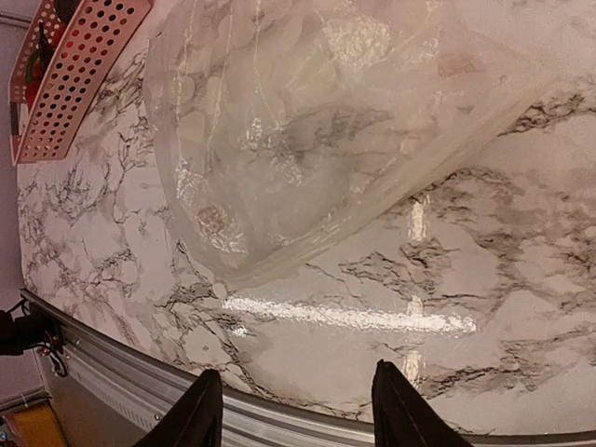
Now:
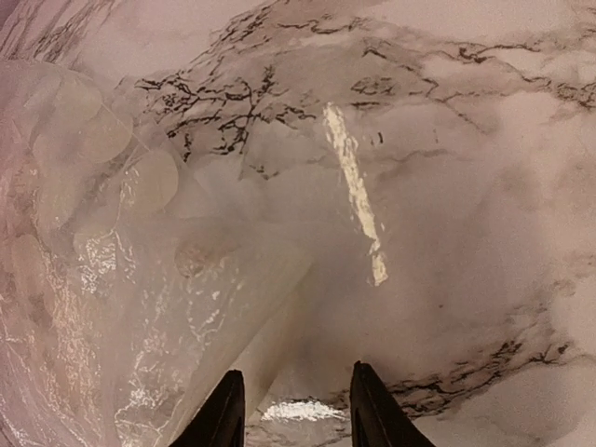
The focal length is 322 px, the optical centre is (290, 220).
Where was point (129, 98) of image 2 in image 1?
out of view
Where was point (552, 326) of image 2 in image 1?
out of view
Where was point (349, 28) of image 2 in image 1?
out of view
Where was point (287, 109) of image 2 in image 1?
out of view
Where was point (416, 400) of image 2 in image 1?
[531, 115]
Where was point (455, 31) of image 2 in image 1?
out of view
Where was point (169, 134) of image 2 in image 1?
out of view
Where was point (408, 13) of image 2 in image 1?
out of view
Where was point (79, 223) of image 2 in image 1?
out of view
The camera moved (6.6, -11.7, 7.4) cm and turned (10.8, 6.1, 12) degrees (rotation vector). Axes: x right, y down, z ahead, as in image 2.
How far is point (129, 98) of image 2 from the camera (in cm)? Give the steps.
Match in image 1: out of view, so can't triangulate
Depth by eye ~ 14.2 cm
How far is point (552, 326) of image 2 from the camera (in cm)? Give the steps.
Match in image 1: out of view, so can't triangulate
Depth by eye ~ 7.5 cm
